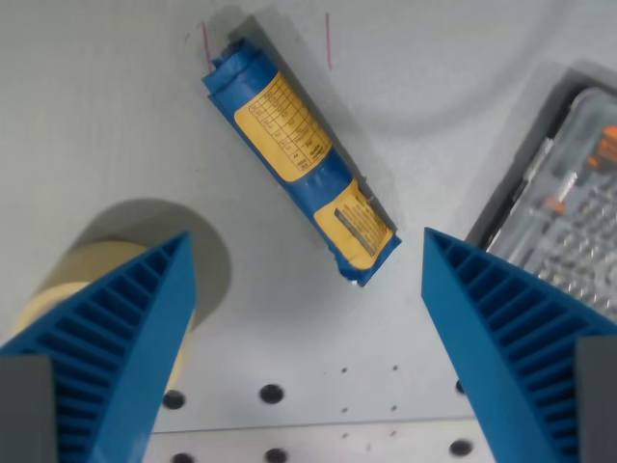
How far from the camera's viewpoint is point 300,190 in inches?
12.62

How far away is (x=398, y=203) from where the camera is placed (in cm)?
35.4

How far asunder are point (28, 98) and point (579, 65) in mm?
302

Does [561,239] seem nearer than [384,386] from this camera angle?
Yes

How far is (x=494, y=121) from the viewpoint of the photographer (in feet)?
1.095

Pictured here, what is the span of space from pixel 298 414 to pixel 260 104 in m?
0.233

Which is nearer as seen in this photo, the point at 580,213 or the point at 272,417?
the point at 580,213

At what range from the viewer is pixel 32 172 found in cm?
33.9

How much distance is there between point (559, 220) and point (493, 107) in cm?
7.7

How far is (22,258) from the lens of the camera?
1.192 feet

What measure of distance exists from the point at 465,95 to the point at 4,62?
0.819 feet

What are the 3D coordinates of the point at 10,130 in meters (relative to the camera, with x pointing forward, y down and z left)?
(0.328, -0.060, 0.168)

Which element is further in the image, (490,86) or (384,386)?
(384,386)

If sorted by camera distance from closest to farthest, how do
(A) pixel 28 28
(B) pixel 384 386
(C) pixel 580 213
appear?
(A) pixel 28 28, (C) pixel 580 213, (B) pixel 384 386

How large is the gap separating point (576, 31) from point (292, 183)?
6.78 inches

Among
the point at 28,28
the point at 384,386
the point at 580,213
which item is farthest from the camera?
the point at 384,386

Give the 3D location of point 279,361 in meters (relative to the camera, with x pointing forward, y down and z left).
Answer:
(0.403, 0.085, 0.022)

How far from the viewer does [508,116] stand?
33.3 centimetres

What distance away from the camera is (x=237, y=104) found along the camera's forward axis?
0.300 metres

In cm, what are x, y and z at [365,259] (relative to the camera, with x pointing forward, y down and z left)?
(33.9, 1.3, -3.2)

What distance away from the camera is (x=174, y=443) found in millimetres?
432

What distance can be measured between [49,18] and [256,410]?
0.924ft

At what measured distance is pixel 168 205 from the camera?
13.81 inches
